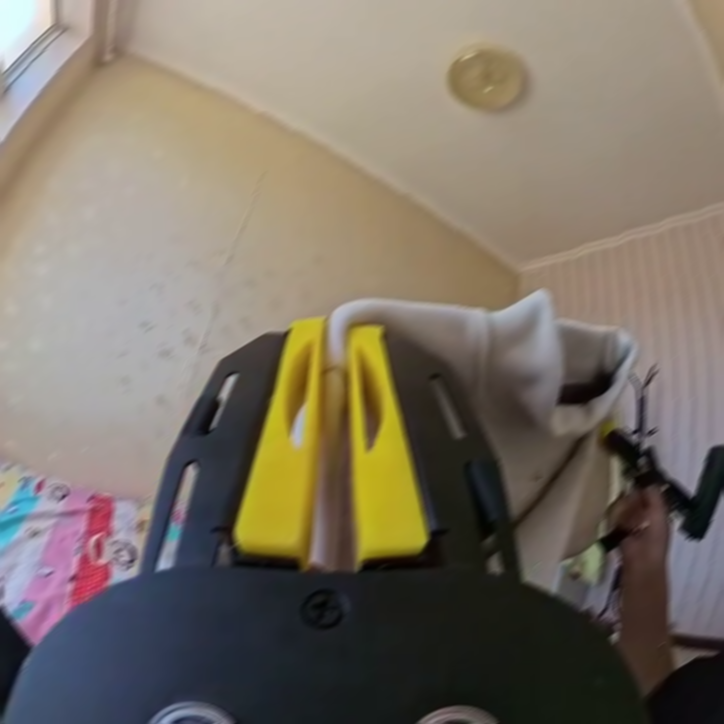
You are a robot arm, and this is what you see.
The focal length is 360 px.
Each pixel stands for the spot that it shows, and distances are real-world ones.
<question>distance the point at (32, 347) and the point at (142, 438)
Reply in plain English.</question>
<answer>My estimate is 0.71 m.</answer>
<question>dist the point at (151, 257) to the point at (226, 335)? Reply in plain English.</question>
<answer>About 0.58 m, straight-line.</answer>
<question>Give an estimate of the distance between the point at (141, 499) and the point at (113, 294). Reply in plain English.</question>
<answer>My estimate is 1.03 m.</answer>
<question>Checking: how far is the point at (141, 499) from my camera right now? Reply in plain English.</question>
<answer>Its depth is about 1.49 m.</answer>
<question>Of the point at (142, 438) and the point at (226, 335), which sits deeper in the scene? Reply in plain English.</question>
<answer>My answer is the point at (226, 335).</answer>
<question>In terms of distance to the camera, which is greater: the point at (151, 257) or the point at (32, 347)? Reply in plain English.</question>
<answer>The point at (151, 257) is the farther one.</answer>
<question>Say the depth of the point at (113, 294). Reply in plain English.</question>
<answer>Maybe 1.51 m.</answer>
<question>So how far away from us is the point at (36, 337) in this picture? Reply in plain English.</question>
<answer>The point at (36, 337) sits about 1.29 m away.</answer>
